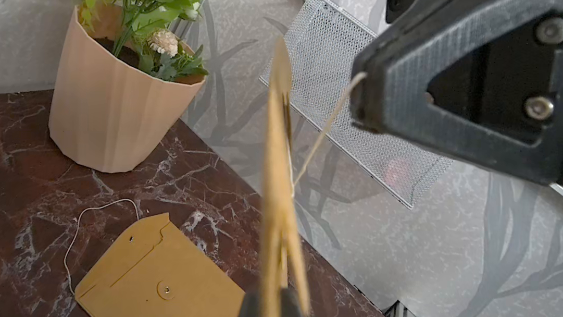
I need the approach-axis distance from the fingertips to the flower pot at (114,117).
Answer: About 354 mm.
Is the flower pot at (114,117) on the left or right of the gripper as seen in the photo?
Answer: Left.
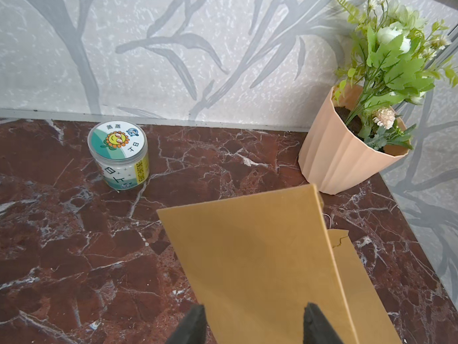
I need the approach-axis distance from the fingertips to the small labelled jar at (119,154).
Answer: About 275 mm.
Is the small labelled jar at (119,154) on the left or right of the gripper as seen in the photo?
Answer: Left.
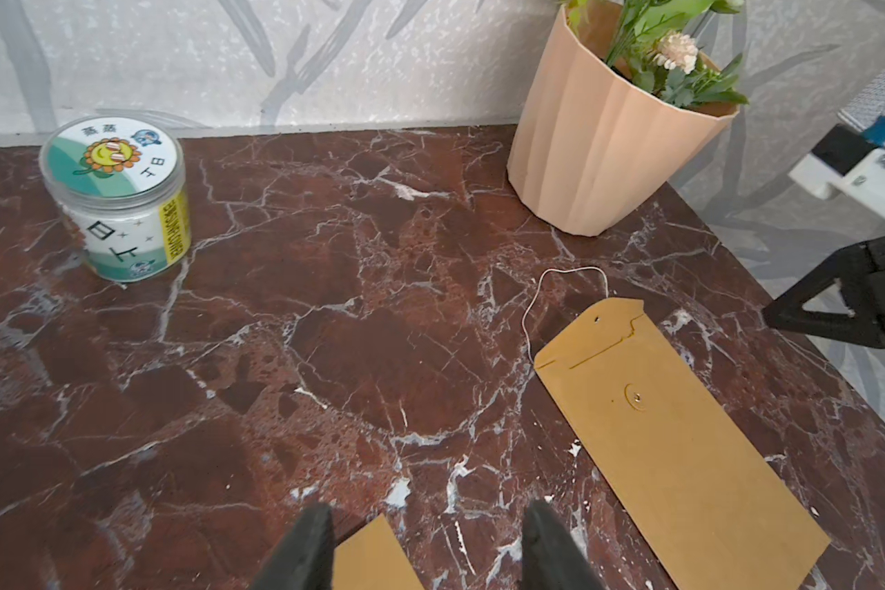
I need the approach-axis distance from the fingertips to the bag at (677,460).
Answer: About 232 mm.
Is the labelled jar at (118,193) on the left or right of the gripper as seen in the photo?
Answer: Left.
